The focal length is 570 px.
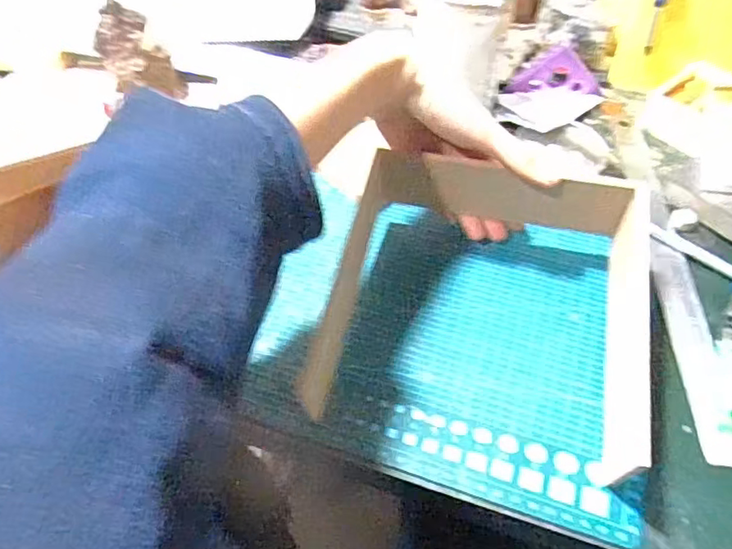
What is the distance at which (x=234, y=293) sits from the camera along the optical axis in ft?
0.685

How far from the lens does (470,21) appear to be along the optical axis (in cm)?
43.1

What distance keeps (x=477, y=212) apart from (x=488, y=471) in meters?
0.190

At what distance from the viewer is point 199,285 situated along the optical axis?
199mm

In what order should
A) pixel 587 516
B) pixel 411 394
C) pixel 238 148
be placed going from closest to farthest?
pixel 238 148, pixel 587 516, pixel 411 394

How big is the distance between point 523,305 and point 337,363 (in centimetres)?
14.1

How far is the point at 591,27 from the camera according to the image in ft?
1.811

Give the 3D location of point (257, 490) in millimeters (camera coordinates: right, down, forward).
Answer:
(-94, 189, 495)

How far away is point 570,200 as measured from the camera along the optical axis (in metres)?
0.393

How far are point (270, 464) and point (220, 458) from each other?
0.044 m

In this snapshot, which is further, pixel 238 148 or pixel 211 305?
pixel 238 148

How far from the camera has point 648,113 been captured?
0.514 metres

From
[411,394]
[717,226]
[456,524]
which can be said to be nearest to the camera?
[411,394]

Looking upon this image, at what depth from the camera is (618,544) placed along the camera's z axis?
31.1 cm

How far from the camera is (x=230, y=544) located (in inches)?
18.49

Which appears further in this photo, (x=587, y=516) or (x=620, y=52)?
(x=620, y=52)

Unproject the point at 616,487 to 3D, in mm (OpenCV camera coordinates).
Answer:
(145, 124, 324)

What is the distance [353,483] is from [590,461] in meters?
0.249

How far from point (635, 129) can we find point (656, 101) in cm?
2.9

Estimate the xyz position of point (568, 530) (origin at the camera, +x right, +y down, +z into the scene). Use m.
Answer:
(0.114, 0.144, 0.316)

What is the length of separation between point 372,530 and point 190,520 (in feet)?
0.513

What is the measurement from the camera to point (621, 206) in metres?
0.379

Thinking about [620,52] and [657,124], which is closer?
[657,124]
